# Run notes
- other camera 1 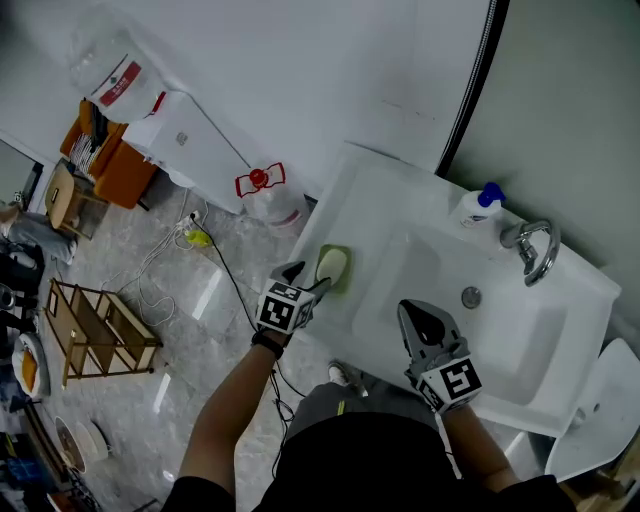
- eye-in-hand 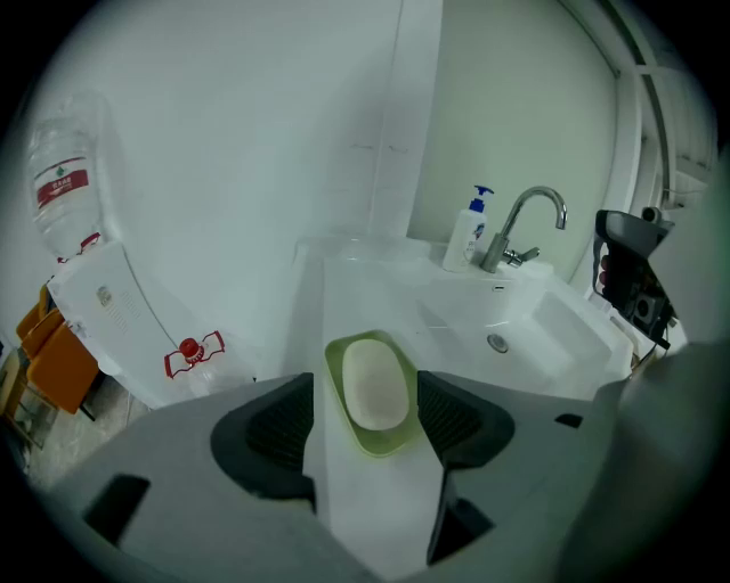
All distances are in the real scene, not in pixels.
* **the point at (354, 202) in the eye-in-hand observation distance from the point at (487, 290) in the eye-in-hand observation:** 41.3 cm.
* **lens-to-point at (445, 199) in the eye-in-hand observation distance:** 51.4 cm.
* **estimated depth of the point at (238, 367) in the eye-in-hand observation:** 48.9 cm.
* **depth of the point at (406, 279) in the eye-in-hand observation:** 36.4 cm.
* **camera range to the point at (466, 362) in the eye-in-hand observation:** 35.3 cm.
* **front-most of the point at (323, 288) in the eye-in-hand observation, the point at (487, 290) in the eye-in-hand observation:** The point at (323, 288) in the eye-in-hand observation.
